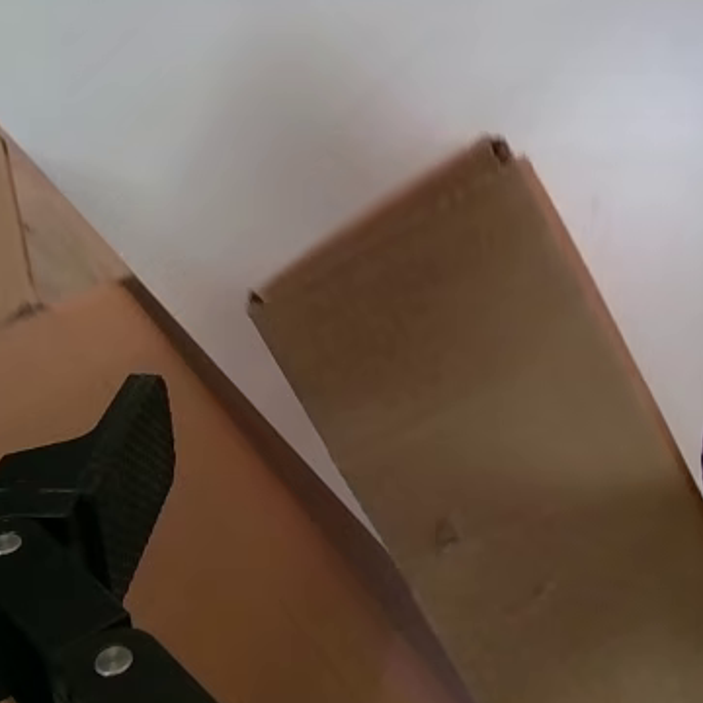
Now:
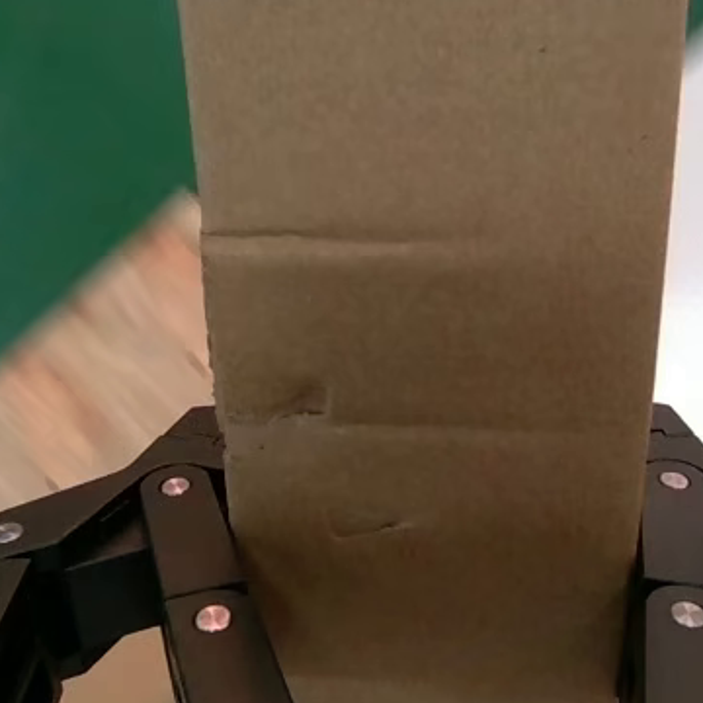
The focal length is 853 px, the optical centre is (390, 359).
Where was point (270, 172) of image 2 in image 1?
moved
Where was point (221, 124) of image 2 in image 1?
moved
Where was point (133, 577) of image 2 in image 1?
on the gripper
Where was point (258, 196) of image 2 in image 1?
moved
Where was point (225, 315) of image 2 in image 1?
moved
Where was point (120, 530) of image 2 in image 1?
on the gripper
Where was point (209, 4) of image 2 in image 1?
moved
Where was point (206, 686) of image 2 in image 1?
on the gripper
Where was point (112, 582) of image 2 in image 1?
on the gripper
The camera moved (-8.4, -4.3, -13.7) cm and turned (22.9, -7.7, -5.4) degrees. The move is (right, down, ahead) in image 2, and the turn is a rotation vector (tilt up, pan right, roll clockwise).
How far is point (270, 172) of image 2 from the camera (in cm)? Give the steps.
Same point in image 1: it moved, so can't triangulate
Estimated depth: about 9.7 cm
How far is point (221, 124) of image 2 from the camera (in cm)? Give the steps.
Same point in image 1: it moved, so can't triangulate
Estimated depth: about 9.5 cm
